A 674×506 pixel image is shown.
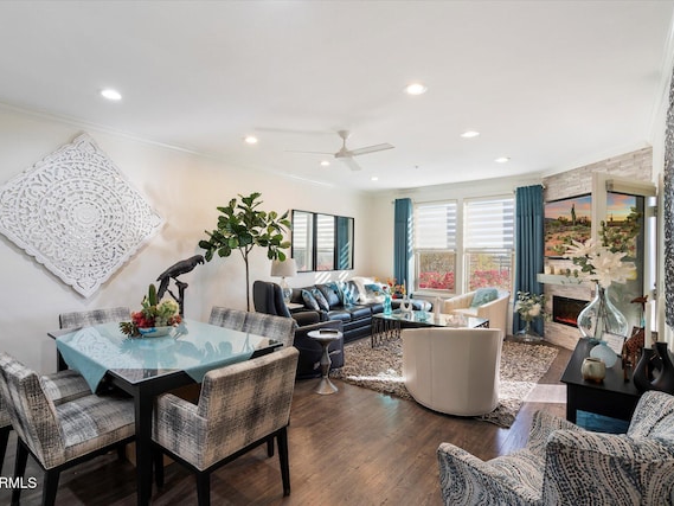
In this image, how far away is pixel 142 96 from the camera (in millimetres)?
2937

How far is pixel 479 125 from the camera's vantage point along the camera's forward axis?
361 centimetres

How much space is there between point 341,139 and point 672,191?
282 cm

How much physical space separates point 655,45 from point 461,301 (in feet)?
13.6

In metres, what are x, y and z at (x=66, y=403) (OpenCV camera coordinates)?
(-1.59, 0.88, 2.13)

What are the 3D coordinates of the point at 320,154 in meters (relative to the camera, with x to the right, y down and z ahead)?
(-0.21, -1.26, 4.69)

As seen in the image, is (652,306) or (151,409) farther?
(652,306)

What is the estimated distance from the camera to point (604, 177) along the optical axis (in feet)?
7.92

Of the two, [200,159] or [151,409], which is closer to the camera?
[151,409]

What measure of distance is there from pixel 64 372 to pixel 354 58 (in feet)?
9.48

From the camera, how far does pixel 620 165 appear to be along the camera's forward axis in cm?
457

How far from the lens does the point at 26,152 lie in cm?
319

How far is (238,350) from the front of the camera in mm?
2302

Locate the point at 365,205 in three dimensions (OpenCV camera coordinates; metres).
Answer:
(0.60, -1.00, 7.79)

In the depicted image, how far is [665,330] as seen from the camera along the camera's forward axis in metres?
2.49

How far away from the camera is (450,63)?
2.43m

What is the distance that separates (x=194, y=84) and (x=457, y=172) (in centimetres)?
425

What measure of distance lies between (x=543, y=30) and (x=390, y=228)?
18.5ft

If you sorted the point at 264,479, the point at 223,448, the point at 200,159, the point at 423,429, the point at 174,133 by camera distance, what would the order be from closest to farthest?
the point at 223,448 < the point at 264,479 < the point at 423,429 < the point at 174,133 < the point at 200,159

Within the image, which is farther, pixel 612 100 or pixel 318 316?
pixel 318 316

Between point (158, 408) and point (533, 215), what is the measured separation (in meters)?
5.83

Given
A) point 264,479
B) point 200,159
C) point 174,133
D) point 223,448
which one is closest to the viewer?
point 223,448

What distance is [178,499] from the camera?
202 cm
